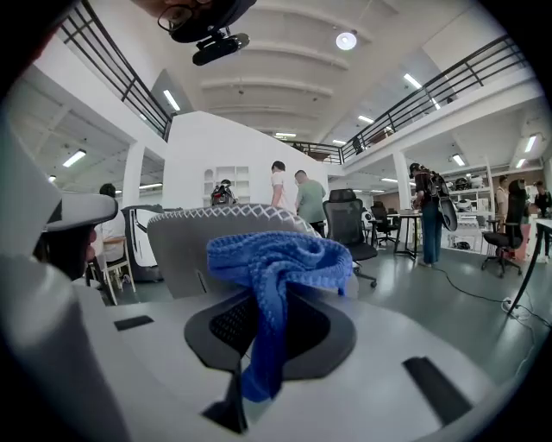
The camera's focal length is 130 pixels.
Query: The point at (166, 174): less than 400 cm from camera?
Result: Yes.
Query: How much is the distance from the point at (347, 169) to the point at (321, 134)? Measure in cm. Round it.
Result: 263 cm.
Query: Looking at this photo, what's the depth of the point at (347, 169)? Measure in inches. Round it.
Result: 168 in.
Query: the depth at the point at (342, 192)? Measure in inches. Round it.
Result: 60 in.
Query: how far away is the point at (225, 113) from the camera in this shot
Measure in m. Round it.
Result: 4.56 m.
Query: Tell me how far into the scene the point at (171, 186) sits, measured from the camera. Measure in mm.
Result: 2262 mm.
